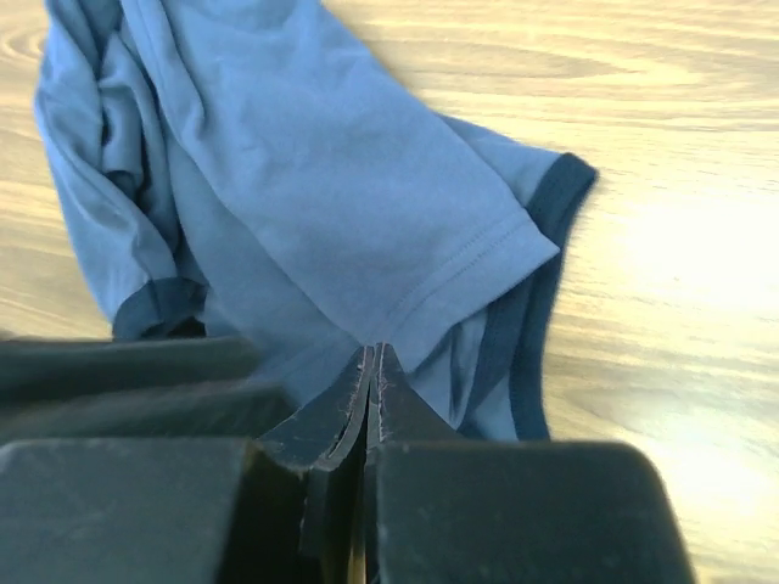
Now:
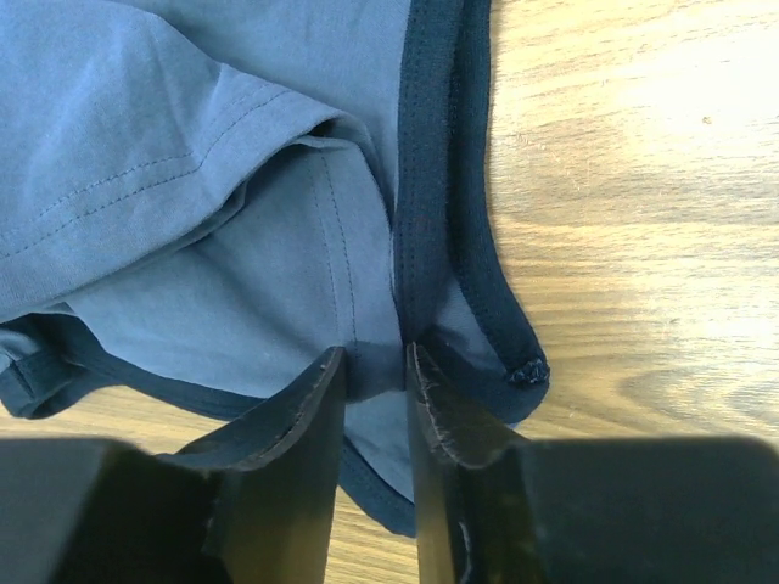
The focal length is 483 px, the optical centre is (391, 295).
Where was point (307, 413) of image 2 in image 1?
on the gripper
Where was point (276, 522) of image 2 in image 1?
on the gripper
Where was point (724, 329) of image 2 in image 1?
out of view
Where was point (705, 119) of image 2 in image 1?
out of view
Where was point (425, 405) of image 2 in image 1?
on the gripper
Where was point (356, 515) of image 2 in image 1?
out of view
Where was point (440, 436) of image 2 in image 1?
on the gripper
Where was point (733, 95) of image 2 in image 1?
out of view
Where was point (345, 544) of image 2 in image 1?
out of view
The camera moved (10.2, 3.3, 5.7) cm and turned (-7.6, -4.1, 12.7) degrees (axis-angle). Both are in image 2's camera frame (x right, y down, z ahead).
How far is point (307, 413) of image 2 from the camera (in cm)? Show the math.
In image 1: it moves with the camera, so can't triangulate
Depth ≈ 9.2 cm
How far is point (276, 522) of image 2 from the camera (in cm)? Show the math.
In image 1: it moves with the camera, so can't triangulate
Depth ≈ 6.7 cm
